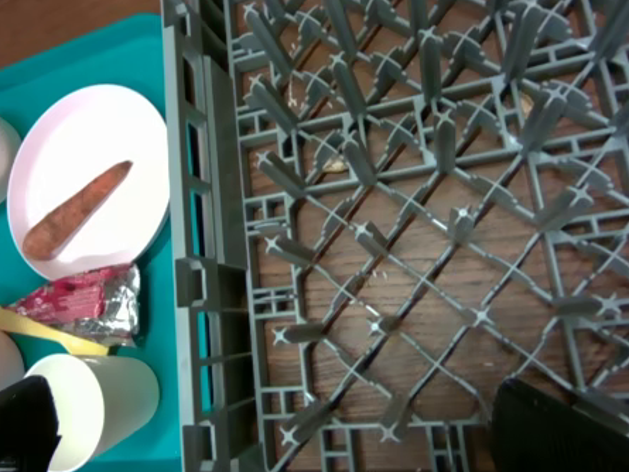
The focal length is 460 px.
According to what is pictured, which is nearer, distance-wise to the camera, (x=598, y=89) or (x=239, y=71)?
(x=598, y=89)

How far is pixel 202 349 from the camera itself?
0.284 m

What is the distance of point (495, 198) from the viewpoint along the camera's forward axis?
312mm

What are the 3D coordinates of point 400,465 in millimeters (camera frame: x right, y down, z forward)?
(56, 151, 306)

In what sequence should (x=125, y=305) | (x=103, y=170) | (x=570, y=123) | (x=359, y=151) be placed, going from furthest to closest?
(x=103, y=170) > (x=125, y=305) > (x=570, y=123) > (x=359, y=151)

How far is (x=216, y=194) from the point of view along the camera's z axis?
1.045 feet

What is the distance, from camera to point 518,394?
0.090 metres

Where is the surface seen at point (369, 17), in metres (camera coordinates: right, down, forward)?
(0.041, -0.166, 0.352)

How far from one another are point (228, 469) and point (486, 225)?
0.230 m

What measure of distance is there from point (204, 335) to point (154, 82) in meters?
0.256

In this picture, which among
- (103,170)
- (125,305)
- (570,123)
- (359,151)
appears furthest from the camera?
(103,170)

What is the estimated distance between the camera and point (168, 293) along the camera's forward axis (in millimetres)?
374

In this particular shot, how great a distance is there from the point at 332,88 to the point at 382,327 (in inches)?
7.77

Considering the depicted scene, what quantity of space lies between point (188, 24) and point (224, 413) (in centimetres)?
26.8

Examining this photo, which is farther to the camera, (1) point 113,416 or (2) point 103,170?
(2) point 103,170

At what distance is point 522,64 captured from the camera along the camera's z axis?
306mm

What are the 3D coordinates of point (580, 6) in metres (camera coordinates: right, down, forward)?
(0.177, -0.154, 0.321)

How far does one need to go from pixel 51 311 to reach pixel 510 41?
400 millimetres

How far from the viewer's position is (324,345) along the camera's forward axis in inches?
13.00

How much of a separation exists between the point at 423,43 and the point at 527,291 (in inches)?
6.58

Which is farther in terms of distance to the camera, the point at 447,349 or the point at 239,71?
the point at 239,71

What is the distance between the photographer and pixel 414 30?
1.115ft

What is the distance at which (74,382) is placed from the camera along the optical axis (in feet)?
0.960
